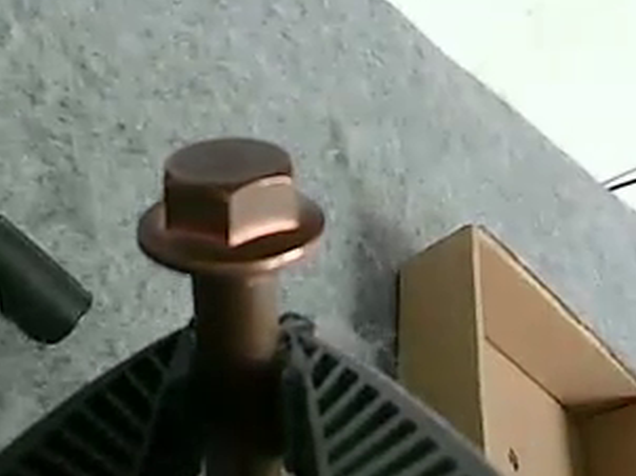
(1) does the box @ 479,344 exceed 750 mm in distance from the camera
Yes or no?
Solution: No
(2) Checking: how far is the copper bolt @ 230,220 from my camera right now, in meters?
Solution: About 0.107 m
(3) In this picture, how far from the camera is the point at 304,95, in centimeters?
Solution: About 42.9 cm
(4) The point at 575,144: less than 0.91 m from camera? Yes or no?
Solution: Yes
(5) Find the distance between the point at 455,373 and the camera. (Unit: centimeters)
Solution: About 34.3 cm
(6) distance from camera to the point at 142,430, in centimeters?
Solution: About 10.8 cm
